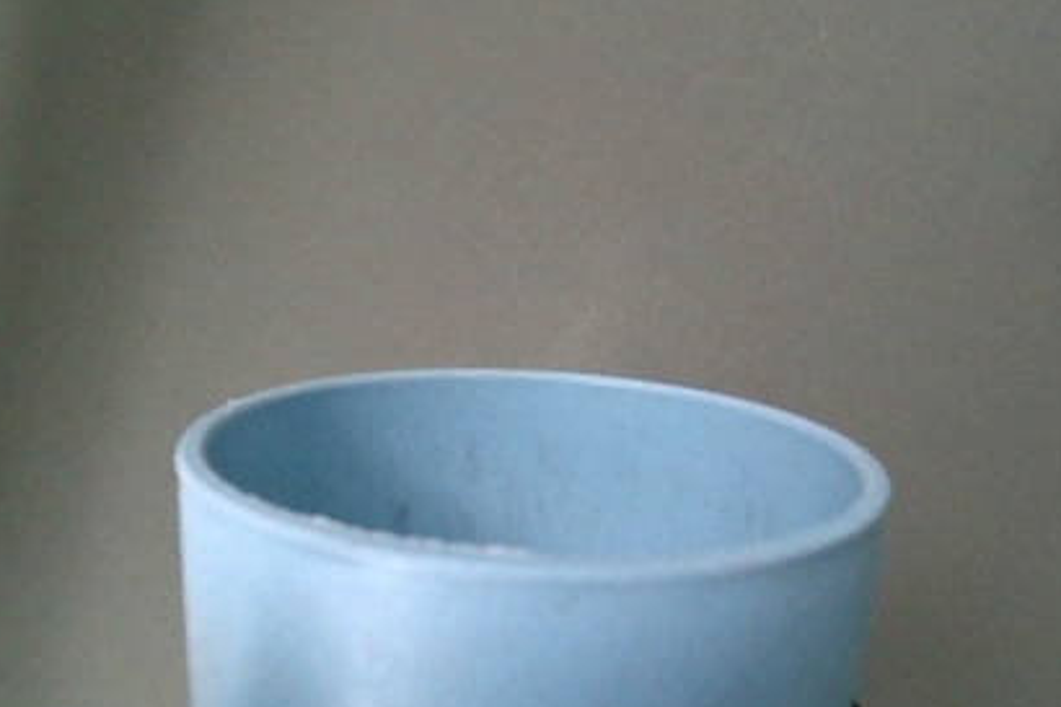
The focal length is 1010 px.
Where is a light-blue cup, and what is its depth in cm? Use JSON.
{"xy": [531, 625], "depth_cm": 8.0}
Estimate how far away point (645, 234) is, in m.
0.422
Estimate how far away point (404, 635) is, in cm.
8.0
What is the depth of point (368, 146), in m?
0.454
